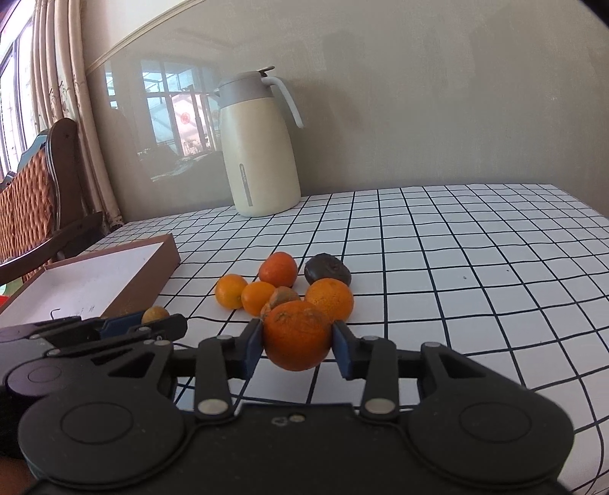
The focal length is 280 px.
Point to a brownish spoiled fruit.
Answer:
[283, 295]

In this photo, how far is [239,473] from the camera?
1.52 inches

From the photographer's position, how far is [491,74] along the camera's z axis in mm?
388

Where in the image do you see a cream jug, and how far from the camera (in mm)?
(263, 152), 470 mm

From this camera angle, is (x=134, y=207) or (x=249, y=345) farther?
(x=134, y=207)

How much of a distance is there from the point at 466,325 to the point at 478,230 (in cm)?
19.0

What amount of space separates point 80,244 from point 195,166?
42.6 centimetres

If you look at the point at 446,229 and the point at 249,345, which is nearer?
the point at 249,345

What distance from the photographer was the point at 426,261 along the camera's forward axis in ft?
0.927

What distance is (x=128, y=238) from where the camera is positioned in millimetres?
587

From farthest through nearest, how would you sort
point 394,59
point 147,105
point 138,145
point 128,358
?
point 138,145 > point 147,105 > point 394,59 > point 128,358

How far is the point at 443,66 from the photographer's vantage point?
415 millimetres

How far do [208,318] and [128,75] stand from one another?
763 millimetres

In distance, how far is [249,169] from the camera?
18.85 inches

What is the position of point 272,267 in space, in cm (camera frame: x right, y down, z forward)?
(-2.5, 0.7, 26.9)

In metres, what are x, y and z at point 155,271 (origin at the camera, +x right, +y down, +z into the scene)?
(-0.178, 0.014, 0.322)

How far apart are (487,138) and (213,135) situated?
61.5 centimetres

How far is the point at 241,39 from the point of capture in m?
0.483

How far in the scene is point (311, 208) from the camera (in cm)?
50.9
